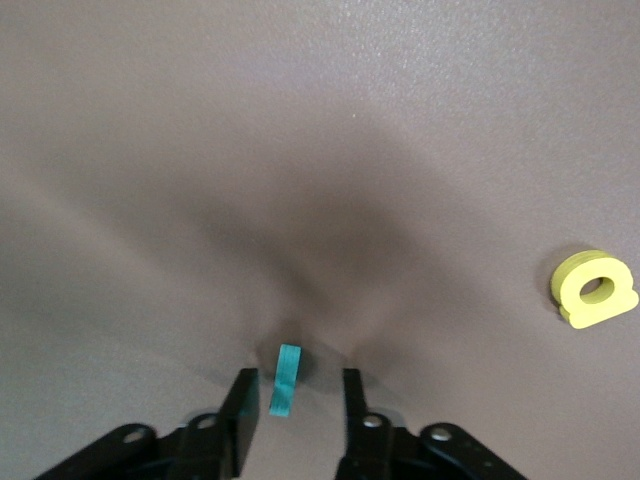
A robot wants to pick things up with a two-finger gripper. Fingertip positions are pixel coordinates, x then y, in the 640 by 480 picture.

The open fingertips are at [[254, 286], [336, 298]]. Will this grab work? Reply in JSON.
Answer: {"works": false, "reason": "misses"}

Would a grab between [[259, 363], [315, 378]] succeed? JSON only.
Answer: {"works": true}

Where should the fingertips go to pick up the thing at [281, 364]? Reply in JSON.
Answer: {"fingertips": [[249, 365], [325, 375]]}

